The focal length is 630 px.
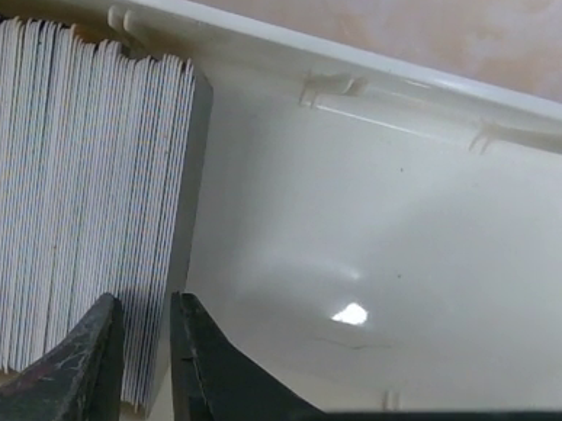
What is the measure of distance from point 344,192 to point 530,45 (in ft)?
0.234

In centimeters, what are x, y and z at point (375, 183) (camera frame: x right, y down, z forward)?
(2.9, -0.8, 20.9)

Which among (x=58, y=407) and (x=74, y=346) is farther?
(x=74, y=346)

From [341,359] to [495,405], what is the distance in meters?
0.055

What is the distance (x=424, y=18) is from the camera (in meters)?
0.203

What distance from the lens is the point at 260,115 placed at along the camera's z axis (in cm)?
20.0

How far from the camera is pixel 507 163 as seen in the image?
0.700 feet

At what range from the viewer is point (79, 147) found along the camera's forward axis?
0.456 feet

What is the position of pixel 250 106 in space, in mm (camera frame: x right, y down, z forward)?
(-10, -33, 199)

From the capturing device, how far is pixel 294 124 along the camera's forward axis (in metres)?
0.202

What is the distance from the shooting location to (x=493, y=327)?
0.221 m

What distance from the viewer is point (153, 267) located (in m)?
0.146

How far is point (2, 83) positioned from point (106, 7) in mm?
29

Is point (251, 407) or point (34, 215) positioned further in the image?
point (34, 215)

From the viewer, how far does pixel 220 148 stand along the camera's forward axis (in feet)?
0.654

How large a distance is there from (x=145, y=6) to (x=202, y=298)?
103mm

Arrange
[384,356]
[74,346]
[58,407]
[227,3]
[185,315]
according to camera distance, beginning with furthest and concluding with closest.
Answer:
[384,356], [227,3], [185,315], [74,346], [58,407]

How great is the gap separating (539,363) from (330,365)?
2.73 inches

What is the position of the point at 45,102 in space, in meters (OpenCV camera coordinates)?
(-0.053, -0.025, 0.136)

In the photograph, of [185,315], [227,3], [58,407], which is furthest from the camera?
[227,3]

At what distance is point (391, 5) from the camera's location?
7.91 inches

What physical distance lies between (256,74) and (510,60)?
0.078m

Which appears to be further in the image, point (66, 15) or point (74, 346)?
point (66, 15)
